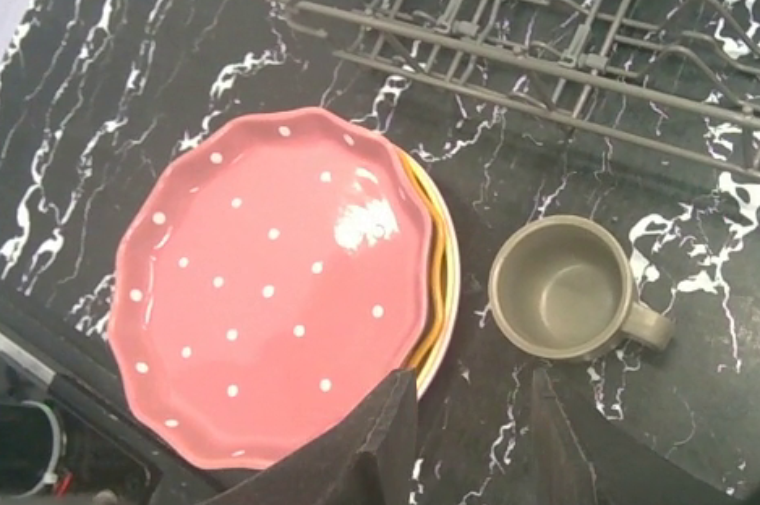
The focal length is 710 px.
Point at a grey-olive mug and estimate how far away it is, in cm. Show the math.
Pixel: (569, 309)
Edge pixels: (568, 215), (587, 358)
Span in pixels = √((587 - 568)² + (358 - 215)²) = 144 px
Actual span ≈ 6.7 cm
Depth = focal length · actual span / span in pixels = 710 · 6.7 / 144 = 33.0 cm
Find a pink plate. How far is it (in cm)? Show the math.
Pixel: (268, 314)
Edge pixels: (124, 382), (411, 184)
Span in pixels = √((411 - 124)² + (382 - 184)²) = 349 px
Actual span ≈ 19.0 cm
Depth = focal length · actual span / span in pixels = 710 · 19.0 / 349 = 38.7 cm
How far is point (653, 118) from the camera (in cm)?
37.6
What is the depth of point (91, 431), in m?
0.470
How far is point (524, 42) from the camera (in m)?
0.414
